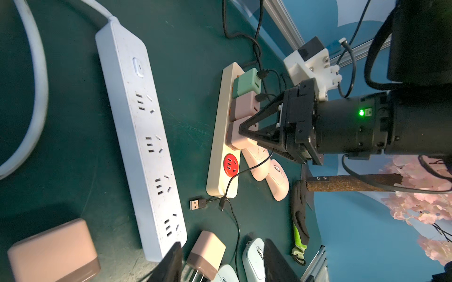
Q1. Quick one: fingertip distance to the beige strip @ (214, 180)?
A1. 5.9 in.

Q2. How far must the end effector move forward until its tips are level with the loose charger @ (207, 251)?
A2. 2.6 in.

Q3. Per the end effector's camera, does it need to go up or down to point at the loose charger @ (207, 251)?
A3. Down.

Q4. Need to know: does aligning with the white strip @ (137, 137) require a leftward move of the jaws?
A4. Yes.

Q5. Teleop question: on the wrist feed, do I drive up or down to aim at the white strip @ (137, 137)?
A5. Up.

Q6. Measure the sideways offset of the loose charger @ (207, 251) from the jaws.
A6. Left 0.8 in.

